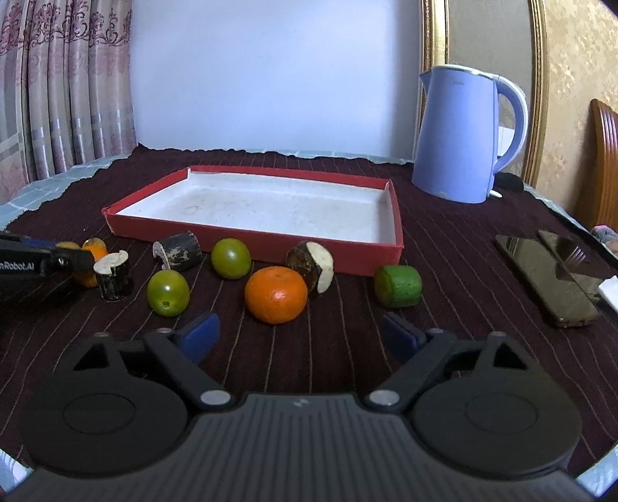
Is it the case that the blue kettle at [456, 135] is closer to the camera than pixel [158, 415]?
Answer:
No.
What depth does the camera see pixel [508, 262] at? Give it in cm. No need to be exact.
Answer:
Depth: 25 cm.
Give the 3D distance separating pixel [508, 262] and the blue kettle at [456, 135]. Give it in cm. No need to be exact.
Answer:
roughly 24 cm
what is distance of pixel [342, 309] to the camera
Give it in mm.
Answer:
Roughly 199 mm from the viewpoint.
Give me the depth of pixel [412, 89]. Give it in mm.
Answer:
Roughly 746 mm.
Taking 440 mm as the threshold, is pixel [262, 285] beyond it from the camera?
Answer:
No.
